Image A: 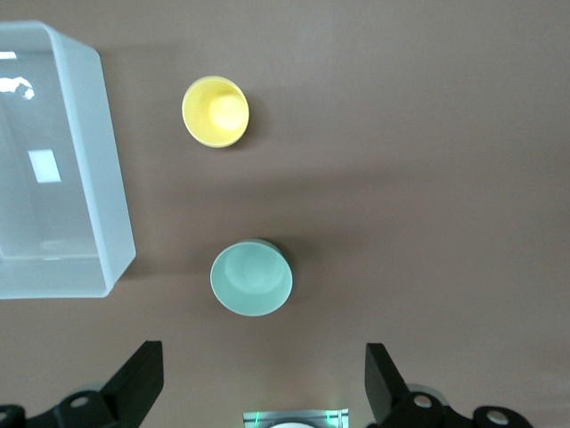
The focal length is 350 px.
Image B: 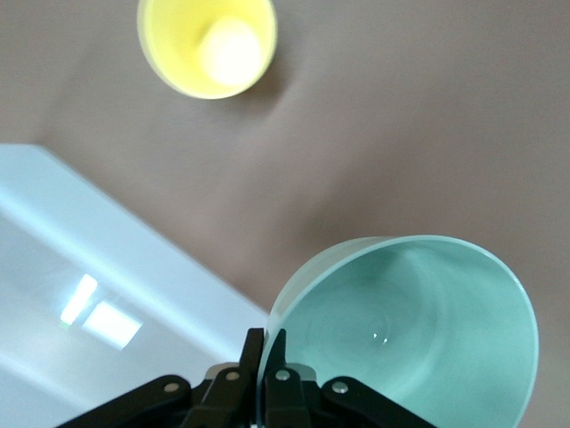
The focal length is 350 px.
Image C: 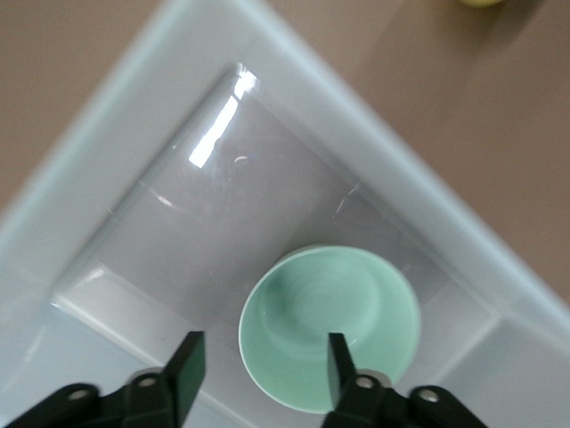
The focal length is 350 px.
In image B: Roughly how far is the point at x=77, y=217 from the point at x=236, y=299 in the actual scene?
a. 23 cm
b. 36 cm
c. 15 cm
c
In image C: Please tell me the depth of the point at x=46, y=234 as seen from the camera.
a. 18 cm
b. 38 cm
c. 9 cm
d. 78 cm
a
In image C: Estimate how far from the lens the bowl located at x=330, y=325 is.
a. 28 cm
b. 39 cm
a
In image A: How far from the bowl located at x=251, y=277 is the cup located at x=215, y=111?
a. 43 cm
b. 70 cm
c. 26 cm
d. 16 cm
c
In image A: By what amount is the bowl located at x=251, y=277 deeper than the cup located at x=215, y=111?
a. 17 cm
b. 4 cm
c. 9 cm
c
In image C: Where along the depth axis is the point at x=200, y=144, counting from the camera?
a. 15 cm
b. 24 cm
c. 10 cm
b
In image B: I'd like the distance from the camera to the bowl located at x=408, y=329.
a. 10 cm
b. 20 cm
b
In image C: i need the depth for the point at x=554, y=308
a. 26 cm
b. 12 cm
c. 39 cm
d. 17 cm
d
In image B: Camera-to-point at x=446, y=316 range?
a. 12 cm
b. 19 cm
b
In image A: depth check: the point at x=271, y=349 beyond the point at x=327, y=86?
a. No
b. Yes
b
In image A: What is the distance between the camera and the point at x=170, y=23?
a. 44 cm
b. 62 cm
a
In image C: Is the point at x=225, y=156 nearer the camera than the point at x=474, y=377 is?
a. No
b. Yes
b
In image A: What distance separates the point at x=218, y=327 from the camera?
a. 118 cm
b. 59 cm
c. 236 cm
b
